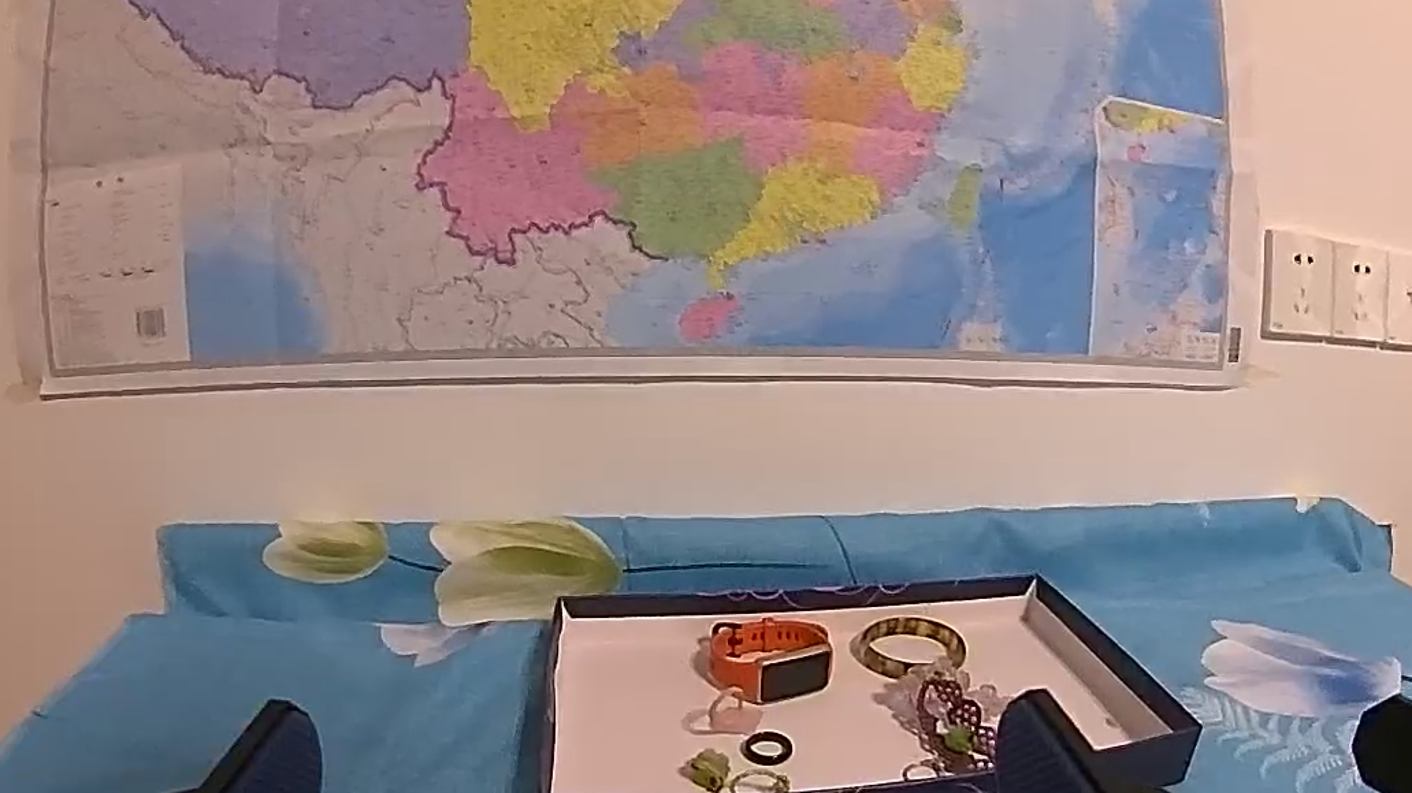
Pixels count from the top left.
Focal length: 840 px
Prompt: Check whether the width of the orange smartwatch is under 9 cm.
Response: yes

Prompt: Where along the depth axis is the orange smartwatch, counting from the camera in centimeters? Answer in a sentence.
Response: The range from the camera to the orange smartwatch is 41.1 cm.

